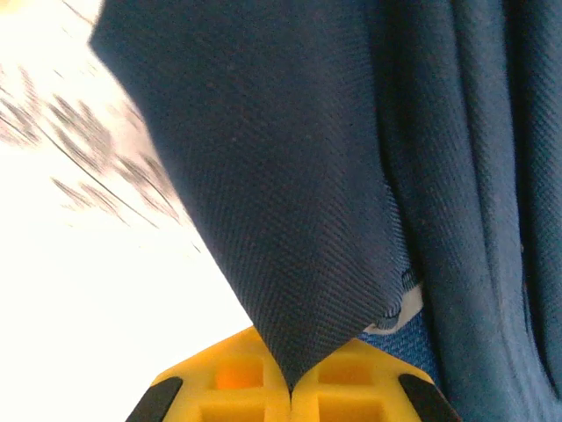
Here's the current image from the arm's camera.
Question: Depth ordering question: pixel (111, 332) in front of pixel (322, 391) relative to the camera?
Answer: no

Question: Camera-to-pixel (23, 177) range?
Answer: approximately 10.9 cm

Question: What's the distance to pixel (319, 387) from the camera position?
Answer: approximately 6.0 cm

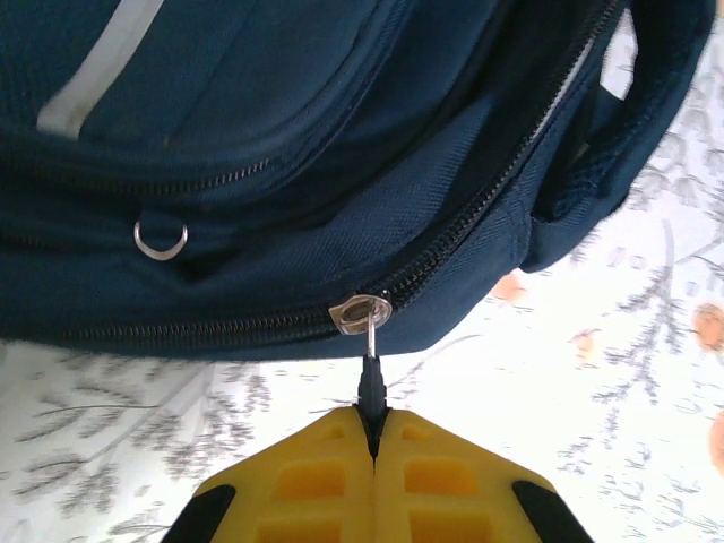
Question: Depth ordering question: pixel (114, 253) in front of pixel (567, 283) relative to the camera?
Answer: yes

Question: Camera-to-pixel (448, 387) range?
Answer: approximately 18.9 cm

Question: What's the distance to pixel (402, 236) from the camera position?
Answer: approximately 13.7 cm

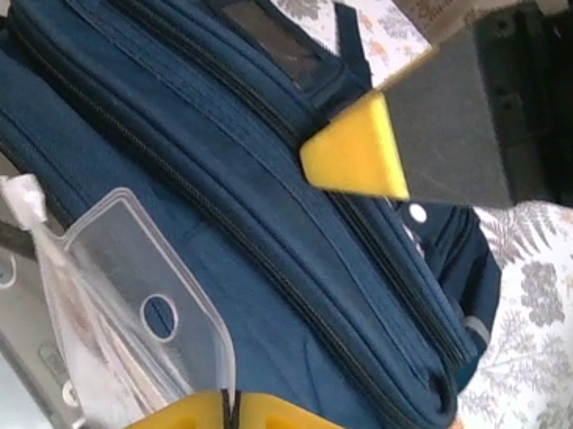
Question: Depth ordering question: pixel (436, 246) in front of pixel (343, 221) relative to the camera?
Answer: no

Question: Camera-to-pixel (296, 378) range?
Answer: approximately 19.4 cm

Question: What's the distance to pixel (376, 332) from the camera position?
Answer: approximately 20.8 cm

